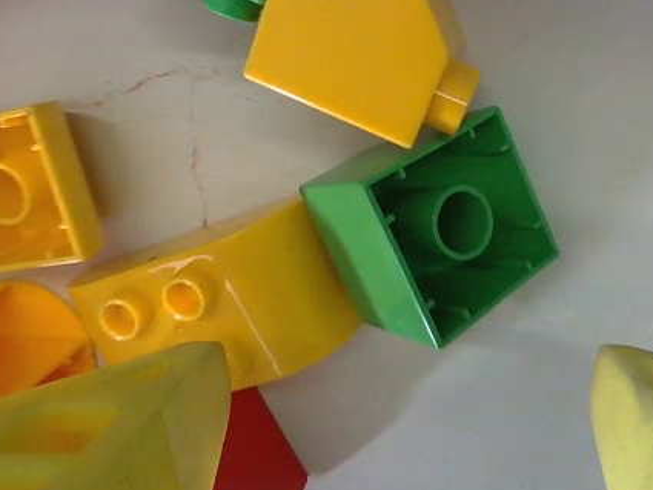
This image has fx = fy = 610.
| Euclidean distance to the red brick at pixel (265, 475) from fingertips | 6.5 cm. |
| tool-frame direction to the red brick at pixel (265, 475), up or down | Down. |
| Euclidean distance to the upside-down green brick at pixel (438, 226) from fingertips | 2.9 cm. |
